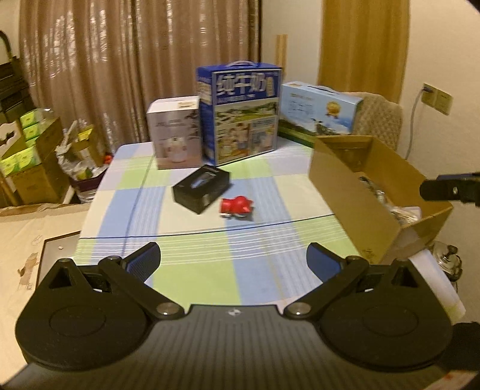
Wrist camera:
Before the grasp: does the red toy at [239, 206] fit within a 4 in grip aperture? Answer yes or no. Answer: Yes.
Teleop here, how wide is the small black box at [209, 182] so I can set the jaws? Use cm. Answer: About 8.9 cm, judging by the image.
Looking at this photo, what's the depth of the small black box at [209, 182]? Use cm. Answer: Looks like 52.6 cm.
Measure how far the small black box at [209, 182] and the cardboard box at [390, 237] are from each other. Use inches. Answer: Estimated: 15.9 in.
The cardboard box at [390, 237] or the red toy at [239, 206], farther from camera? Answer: The red toy, it's more distant.
